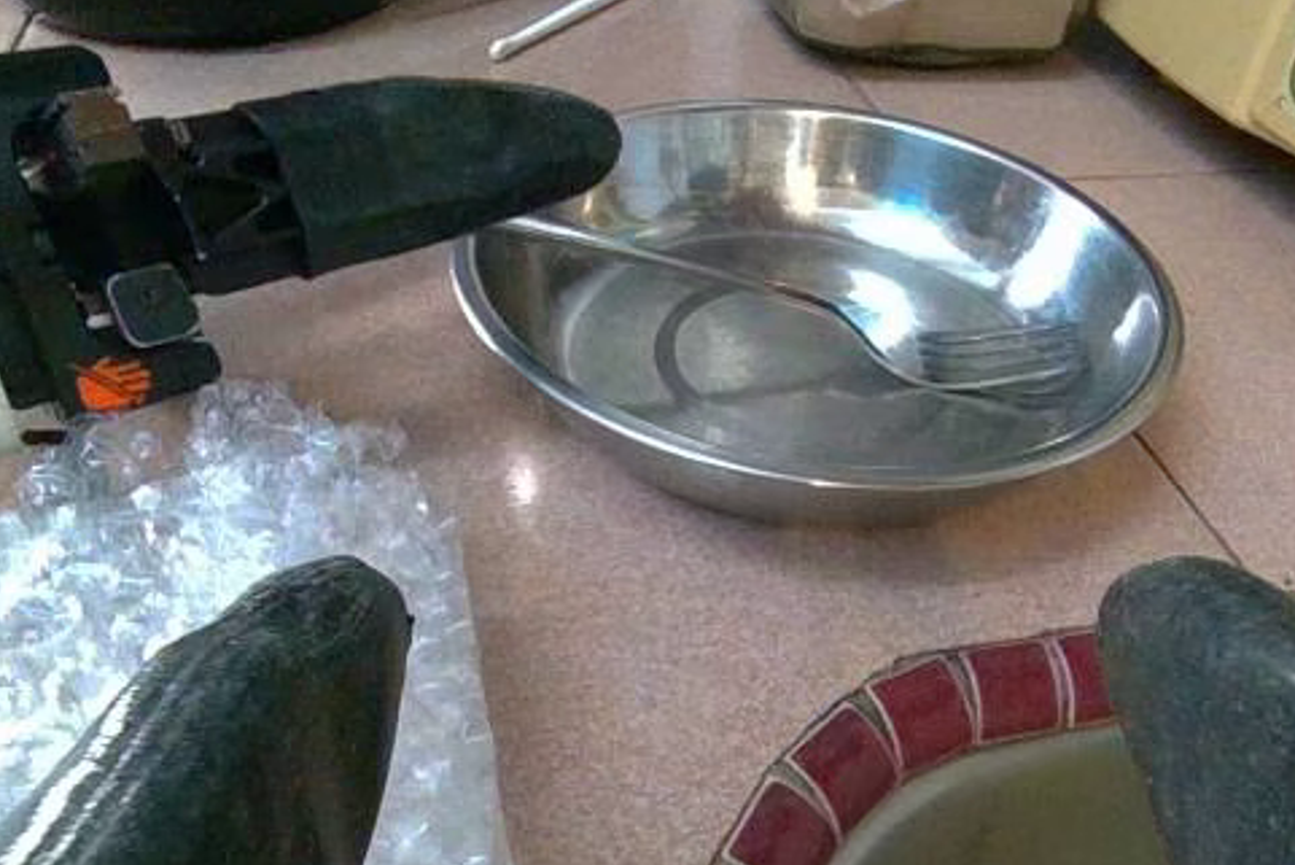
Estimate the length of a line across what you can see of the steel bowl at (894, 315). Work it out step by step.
True size ≈ 15.8 cm
Endpoints: (462, 297), (1180, 328)
Size in the image = √((1180 − 462)² + (328 − 297)²) = 719 px
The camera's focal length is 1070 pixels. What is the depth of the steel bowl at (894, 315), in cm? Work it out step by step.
Depth = focal length × true size ÷ size in the image = 1070 × 15.8 ÷ 719 = 23.5 cm
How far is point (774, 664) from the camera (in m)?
0.20
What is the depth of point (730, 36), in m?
0.42
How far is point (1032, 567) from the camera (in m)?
0.22
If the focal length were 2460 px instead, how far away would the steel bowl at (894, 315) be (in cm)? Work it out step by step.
Depth = focal length × true size ÷ size in the image = 2460 × 15.8 ÷ 719 = 54.1 cm
